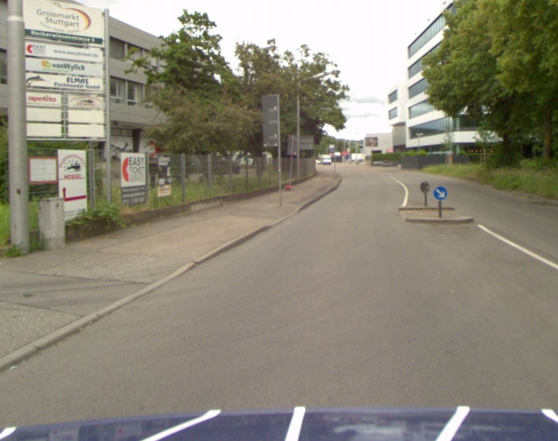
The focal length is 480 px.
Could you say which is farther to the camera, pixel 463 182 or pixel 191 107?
pixel 463 182

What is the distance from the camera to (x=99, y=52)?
1186 centimetres

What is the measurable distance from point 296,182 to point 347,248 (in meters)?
24.5

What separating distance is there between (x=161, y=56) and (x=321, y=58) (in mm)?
33881

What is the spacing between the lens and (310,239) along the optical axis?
1205 centimetres

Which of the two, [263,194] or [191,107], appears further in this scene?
[263,194]

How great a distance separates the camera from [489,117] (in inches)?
1300

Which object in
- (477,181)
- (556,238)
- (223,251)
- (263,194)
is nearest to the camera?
(223,251)

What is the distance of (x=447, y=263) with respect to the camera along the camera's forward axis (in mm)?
8649

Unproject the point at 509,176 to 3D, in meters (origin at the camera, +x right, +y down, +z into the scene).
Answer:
(14.15, -2.73, 28.72)

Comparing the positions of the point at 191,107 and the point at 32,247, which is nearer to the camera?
the point at 32,247

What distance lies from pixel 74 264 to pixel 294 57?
168 ft

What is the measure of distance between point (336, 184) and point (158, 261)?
99.4ft

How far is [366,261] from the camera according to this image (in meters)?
9.06

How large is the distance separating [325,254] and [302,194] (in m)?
17.7

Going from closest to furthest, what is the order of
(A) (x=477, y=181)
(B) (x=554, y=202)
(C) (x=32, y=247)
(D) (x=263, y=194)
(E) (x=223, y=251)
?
1. (C) (x=32, y=247)
2. (E) (x=223, y=251)
3. (B) (x=554, y=202)
4. (D) (x=263, y=194)
5. (A) (x=477, y=181)

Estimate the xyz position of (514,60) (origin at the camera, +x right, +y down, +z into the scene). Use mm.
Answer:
(9433, -6359, 18234)

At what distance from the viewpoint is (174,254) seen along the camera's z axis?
375 inches

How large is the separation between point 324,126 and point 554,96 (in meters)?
31.2

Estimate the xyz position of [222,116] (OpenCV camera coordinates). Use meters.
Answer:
(-2.26, -4.33, 19.76)

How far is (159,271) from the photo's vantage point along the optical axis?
818 cm

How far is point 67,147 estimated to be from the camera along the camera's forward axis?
13.2 meters

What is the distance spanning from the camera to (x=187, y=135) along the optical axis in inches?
745
